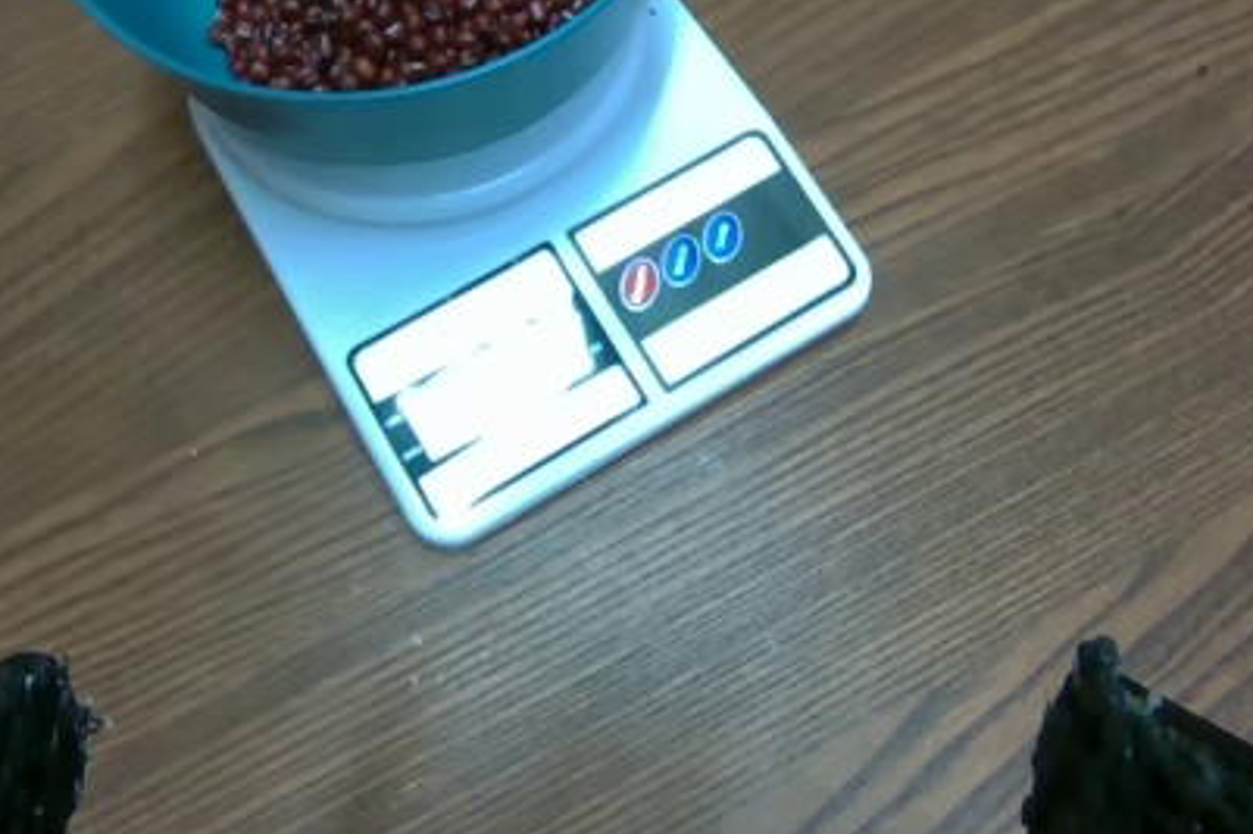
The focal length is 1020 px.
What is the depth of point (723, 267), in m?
0.297
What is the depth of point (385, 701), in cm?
27.7
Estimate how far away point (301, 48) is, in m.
0.285
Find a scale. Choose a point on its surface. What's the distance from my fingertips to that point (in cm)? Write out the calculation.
Where the fingertips would meet: pixel (565, 715), depth: about 9.5 cm
Scale: pixel (548, 285), depth: about 29.4 cm
Forward = object depth - fingertip depth = 29.4 - 9.5 = 19.9 cm
Right of the fingertips: about -0.7 cm
Down from the fingertips: about -5.4 cm
Total distance = sqrt(forward^2 + right^2 + down^2) = sqrt(19.9^2 + (-0.7)^2 + (-5.4)^2) = 20.6 cm
